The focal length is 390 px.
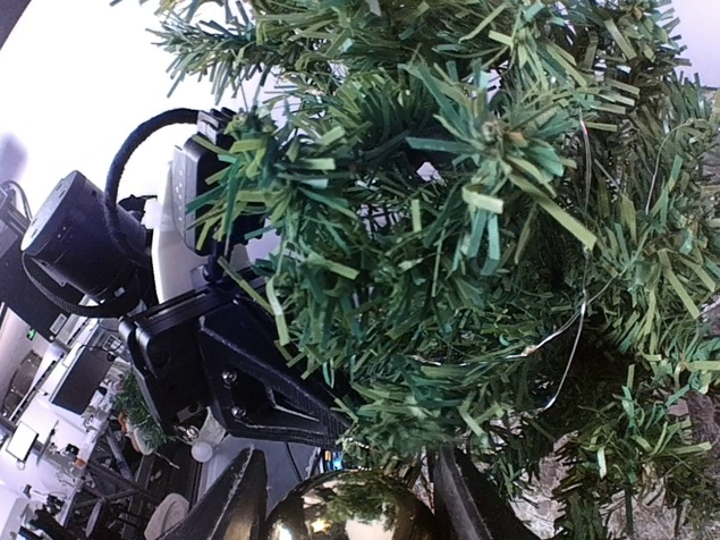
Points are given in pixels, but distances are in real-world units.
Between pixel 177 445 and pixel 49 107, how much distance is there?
77.3 centimetres

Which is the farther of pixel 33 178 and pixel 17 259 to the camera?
pixel 17 259

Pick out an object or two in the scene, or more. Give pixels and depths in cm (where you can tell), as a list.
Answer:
- gold ball (348, 514): 7.5 cm
- thin wire (577, 317)

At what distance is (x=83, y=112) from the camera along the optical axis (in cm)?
53.9

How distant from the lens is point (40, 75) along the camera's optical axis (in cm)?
48.7

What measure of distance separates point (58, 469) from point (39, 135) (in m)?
3.046

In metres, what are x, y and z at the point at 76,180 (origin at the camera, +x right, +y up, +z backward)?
(-0.153, 0.048, -0.167)

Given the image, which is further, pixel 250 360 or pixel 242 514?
pixel 250 360

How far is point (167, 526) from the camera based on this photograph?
1.014 m

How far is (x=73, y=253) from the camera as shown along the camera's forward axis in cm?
16.9

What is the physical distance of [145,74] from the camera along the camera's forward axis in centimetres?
54.3

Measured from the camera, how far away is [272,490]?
1.895 feet

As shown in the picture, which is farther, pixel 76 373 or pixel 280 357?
pixel 76 373

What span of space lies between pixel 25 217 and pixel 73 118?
0.234 m

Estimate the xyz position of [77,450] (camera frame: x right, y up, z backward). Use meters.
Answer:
(-2.512, -1.621, -2.569)

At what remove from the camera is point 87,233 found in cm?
17.2

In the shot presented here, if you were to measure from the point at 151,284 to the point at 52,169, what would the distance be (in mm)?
620

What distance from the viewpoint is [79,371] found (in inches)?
31.24
